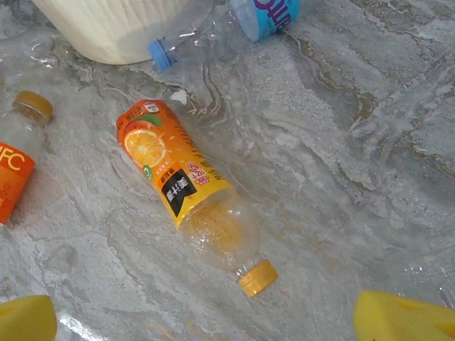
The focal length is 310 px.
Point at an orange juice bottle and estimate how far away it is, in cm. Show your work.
Pixel: (214, 220)
Edge pixels: (127, 112), (268, 285)
Size in the image = sqrt((268 - 127)**2 + (285 - 112)**2) = 223 px
Physical size ~ 19.7 cm
Depth = focal length * physical size / size in the image = 310 * 19.7 / 223 = 27.4 cm
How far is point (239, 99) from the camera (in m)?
0.345
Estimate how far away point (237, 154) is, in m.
0.325
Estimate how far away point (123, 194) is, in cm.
33.4
